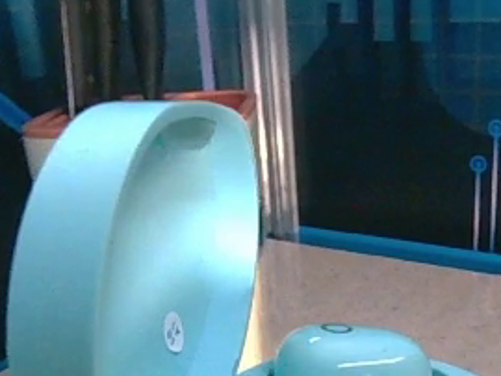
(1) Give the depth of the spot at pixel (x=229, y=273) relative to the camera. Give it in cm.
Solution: Roughly 10.7 cm.
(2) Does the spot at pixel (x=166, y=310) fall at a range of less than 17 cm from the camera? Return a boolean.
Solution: True
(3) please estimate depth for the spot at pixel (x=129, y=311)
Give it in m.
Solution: Around 0.080 m.
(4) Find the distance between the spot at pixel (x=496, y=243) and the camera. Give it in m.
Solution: Close to 0.748 m.
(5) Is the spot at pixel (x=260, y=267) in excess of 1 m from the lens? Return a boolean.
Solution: False
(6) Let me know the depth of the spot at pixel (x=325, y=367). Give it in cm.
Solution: Estimated at 8.6 cm.
